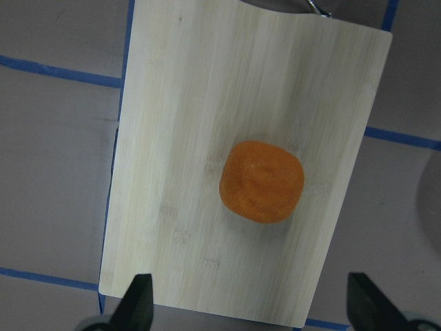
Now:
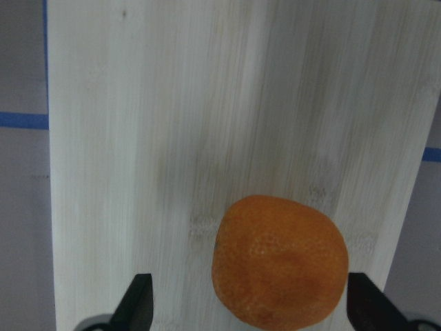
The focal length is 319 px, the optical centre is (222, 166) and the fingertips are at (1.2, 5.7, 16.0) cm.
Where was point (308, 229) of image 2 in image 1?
[281, 156]
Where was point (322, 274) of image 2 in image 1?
[286, 181]
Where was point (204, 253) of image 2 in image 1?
[213, 183]
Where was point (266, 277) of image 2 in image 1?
[253, 179]
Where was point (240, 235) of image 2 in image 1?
[239, 155]
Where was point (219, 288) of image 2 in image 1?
[224, 189]
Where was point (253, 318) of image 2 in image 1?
[243, 207]
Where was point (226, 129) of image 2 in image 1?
[236, 98]
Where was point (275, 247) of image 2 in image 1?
[260, 163]
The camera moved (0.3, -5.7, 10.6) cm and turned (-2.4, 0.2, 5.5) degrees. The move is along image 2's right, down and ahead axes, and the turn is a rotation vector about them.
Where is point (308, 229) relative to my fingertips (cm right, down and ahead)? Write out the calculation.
Same point in image 1: (281, 156)
Lens distortion: small
Corrected for the turn = (281, 156) rotated by (2.4, -0.2, -5.5) degrees = (278, 137)
Shift in y = 137 - 229 = -92 px
Pixels from centre = 137 - 166 = -29 px
Depth = (focal length * move down - pixels from centre * move ahead) / shift = (319 * (-5.7) - (-29) * 10.6) / (-92) = (-1818.3 - (-307.4)) / (-92) = -1510.9 / (-92) = 16.4 cm
Right of the camera = (x - centre x) * depth / focal length = (308 - 222) * 16.4 / 319 = 4.4 cm
Down from the camera = (y - centre y) * depth / focal length = (229 - 166) * 16.4 / 319 = 3.2 cm
From the fingertips = (right, down, depth) - fingertips = (4.4, 3.2, 16.4) - (1.2, 5.7, 16.0) = (3.2, -2.5, 0.4) cm
Between the fingers? no
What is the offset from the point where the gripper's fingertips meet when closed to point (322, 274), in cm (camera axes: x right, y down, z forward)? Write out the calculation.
Same point in image 1: (286, 181)
Lens distortion: small
Corrected for the turn = (286, 181) rotated by (2.4, -0.2, -5.5) degrees = (285, 162)
Shift in y = 162 - 274 = -112 px
Pixels from centre = 162 - 166 = -4 px
Depth = (focal length * move down - pixels from centre * move ahead) / shift = (319 * (-5.7) - (-4) * 10.6) / (-112) = (-1818.3 - (-42.4)) / (-112) = -1775.9 / (-112) = 15.9 cm
Right of the camera = (x - centre x) * depth / focal length = (322 - 222) * 15.9 / 319 = 5.0 cm
Down from the camera = (y - centre y) * depth / focal length = (274 - 166) * 15.9 / 319 = 5.4 cm
From the fingertips = (right, down, depth) - fingertips = (5.0, 5.4, 15.9) - (1.2, 5.7, 16.0) = (3.8, -0.3, -0.1) cm
Between the fingers? maybe
